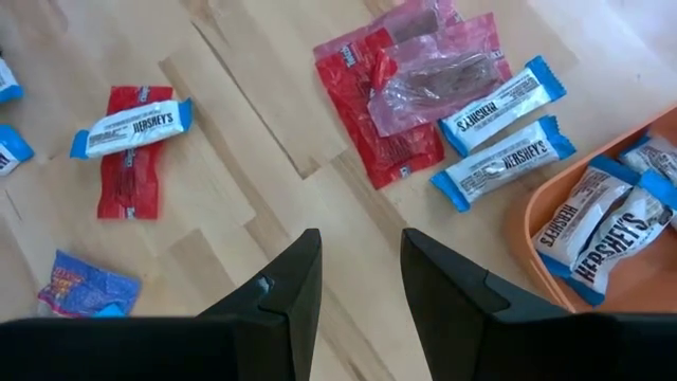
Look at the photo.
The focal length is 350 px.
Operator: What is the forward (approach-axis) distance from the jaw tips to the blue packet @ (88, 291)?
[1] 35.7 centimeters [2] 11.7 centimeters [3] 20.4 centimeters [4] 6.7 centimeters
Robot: [2] 11.7 centimeters
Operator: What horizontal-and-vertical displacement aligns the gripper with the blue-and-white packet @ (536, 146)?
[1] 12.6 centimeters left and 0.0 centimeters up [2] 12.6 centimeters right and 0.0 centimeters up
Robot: [2] 12.6 centimeters right and 0.0 centimeters up
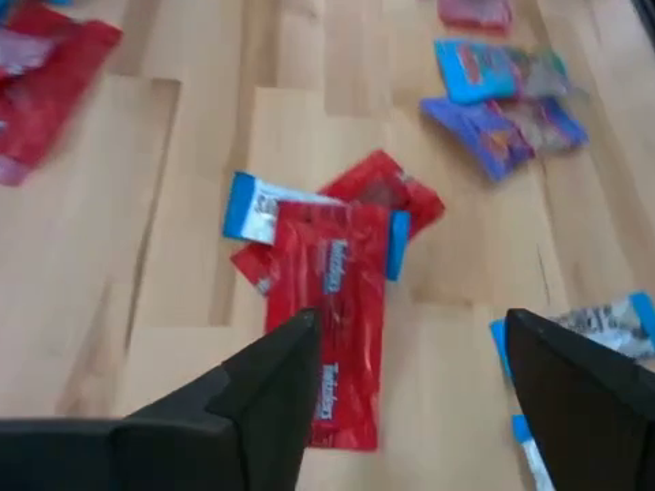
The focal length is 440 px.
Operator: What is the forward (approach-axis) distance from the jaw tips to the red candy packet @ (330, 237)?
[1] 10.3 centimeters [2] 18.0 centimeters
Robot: [1] 10.3 centimeters
